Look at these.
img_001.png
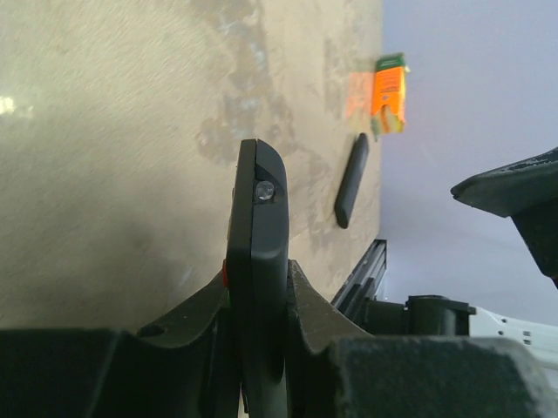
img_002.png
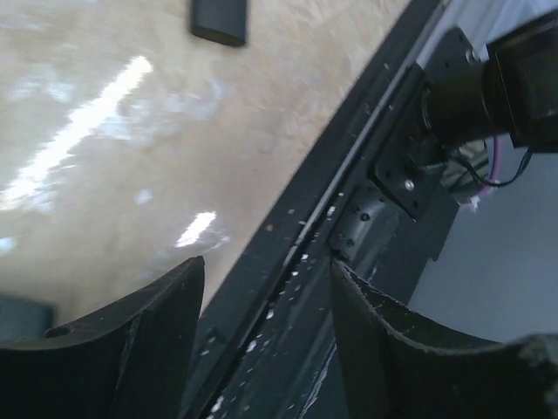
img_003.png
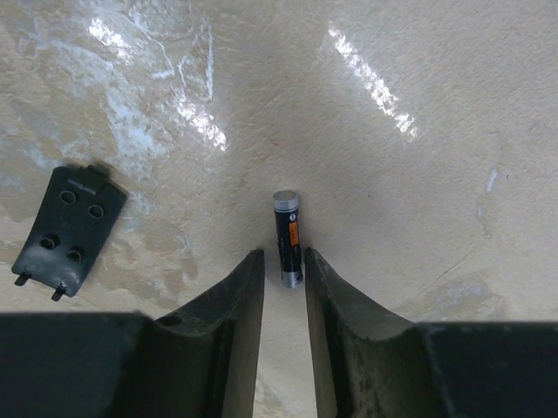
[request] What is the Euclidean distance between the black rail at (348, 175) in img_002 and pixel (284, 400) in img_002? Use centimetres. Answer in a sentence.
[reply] I get 17.3cm.
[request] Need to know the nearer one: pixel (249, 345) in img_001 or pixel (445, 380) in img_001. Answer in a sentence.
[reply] Pixel (445, 380) in img_001 is closer.
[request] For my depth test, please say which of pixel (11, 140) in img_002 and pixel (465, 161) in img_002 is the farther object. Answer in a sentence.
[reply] Pixel (465, 161) in img_002 is the farther one.
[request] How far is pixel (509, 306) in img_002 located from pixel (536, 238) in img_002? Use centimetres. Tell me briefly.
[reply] approx 9.9cm
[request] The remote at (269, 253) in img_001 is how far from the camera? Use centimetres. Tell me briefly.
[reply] Roughly 7.0cm from the viewpoint.
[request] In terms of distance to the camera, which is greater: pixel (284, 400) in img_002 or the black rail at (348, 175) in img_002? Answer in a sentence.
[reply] It would be the black rail at (348, 175) in img_002.
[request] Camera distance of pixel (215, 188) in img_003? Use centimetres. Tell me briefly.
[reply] 13.5cm from the camera.
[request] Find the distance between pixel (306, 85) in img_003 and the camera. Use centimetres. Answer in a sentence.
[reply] Its depth is about 11.7cm.
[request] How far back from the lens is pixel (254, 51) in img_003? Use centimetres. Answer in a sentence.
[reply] The camera is 11.2cm from pixel (254, 51) in img_003.
